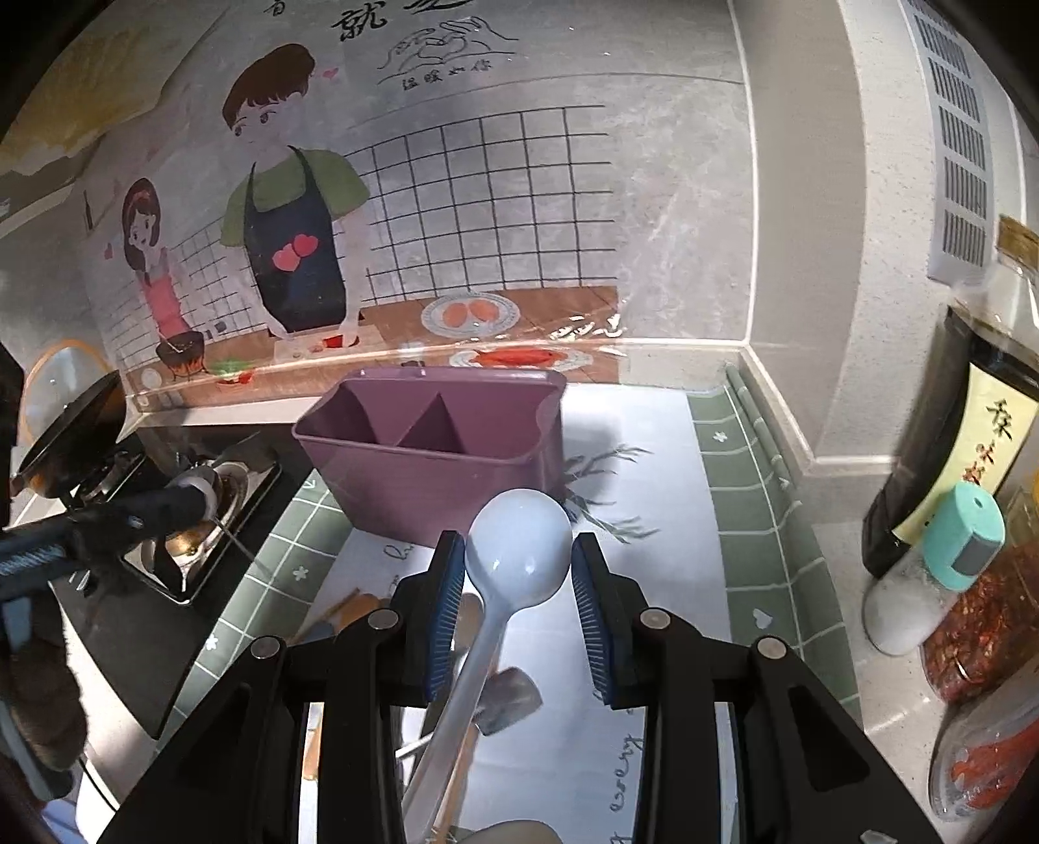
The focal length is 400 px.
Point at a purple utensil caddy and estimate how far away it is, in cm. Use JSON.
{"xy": [395, 485], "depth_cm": 25.7}
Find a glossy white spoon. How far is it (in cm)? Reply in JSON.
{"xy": [517, 546], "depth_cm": 12.2}
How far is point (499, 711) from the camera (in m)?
0.19
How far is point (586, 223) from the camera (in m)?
0.35
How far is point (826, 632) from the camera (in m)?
0.17
